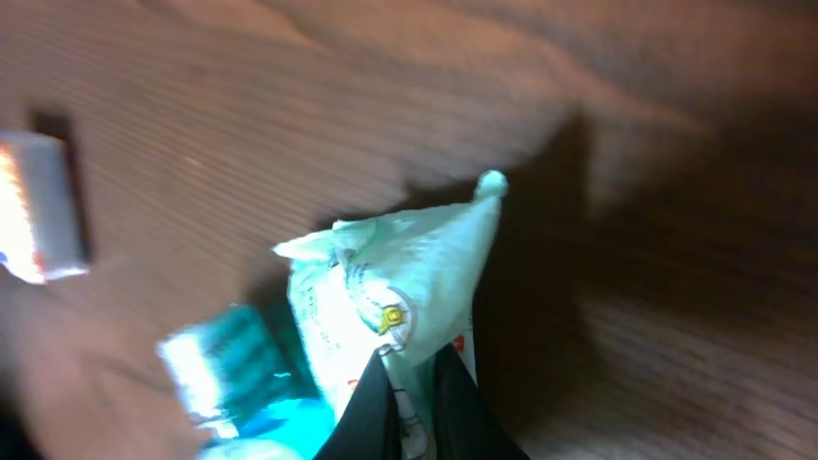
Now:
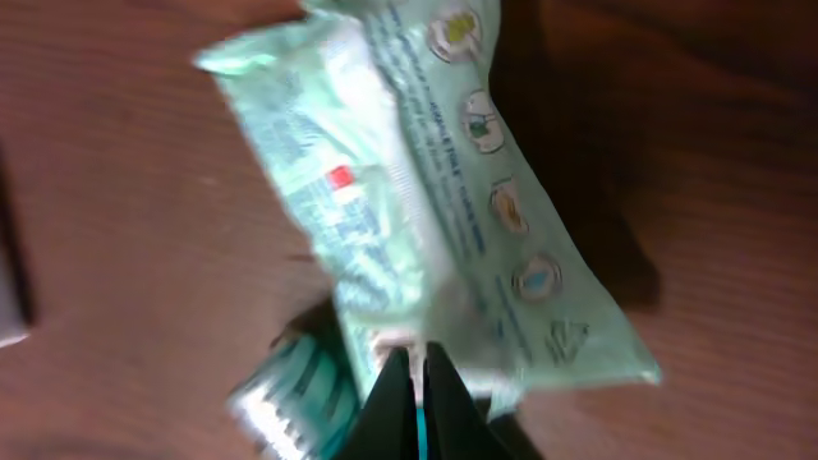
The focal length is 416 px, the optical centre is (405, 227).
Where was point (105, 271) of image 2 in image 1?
[131, 228]
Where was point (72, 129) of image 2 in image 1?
[114, 111]
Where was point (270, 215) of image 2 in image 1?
[233, 196]
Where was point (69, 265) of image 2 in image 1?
[110, 219]
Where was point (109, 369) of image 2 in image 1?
[131, 308]
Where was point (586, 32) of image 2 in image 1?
[485, 43]
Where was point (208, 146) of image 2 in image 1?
[195, 132]
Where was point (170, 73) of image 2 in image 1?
[172, 69]
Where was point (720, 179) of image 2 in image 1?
[616, 210]
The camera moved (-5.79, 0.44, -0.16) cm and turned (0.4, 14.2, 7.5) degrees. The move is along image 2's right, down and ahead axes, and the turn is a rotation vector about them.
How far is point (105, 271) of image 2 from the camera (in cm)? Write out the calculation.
Match in image 1: (131, 228)
Lens distortion: small
Without the rotation = (131, 228) rotated by (-0.4, -14.2, -7.5) degrees = (-46, 284)
Parallax in x = -46 - 105 = -151 px
Pixels from centre = -46 - 405 = -451 px
Depth = (focal length * move right - pixels from centre * move ahead) / parallax = (416 * (-5.79) - (-451) * (-0.16)) / (-151) = (-2408.64 - 72.16) / (-151) = -2480.8 / (-151) = 16.4 cm
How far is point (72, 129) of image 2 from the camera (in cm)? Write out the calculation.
Match in image 1: (114, 111)
Lens distortion: small
Without the rotation = (114, 111) rotated by (-0.4, -14.2, -7.5) degrees = (-93, 141)
Parallax in x = -93 - 72 = -165 px
Pixels from centre = -93 - 405 = -498 px
Depth = (focal length * move right - pixels from centre * move ahead) / parallax = (416 * (-5.79) - (-498) * (-0.16)) / (-165) = (-2408.64 - 79.68) / (-165) = -2488.32 / (-165) = 15.1 cm
